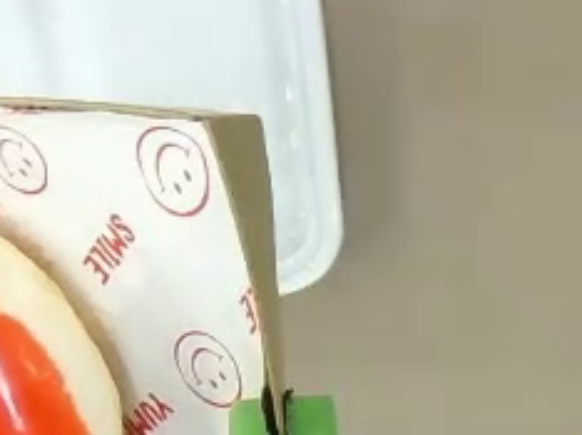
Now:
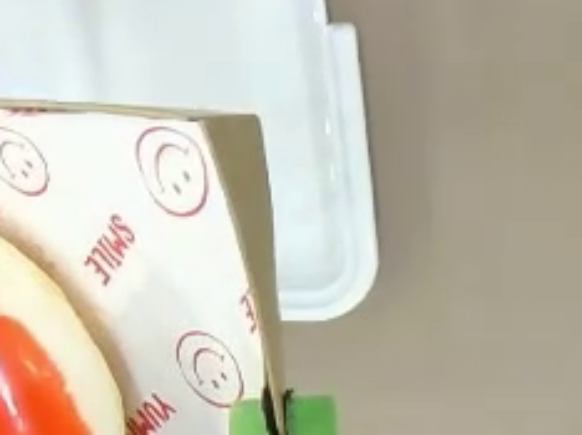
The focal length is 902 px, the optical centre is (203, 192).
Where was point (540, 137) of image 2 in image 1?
[516, 98]
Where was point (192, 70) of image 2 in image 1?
[139, 23]
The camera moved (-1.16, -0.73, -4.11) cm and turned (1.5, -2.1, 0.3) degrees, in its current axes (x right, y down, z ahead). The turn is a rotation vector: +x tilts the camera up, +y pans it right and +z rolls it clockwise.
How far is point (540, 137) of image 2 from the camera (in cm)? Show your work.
Same point in image 1: (516, 98)
Lens distortion: too large to triangulate
Depth ≈ 49.0 cm
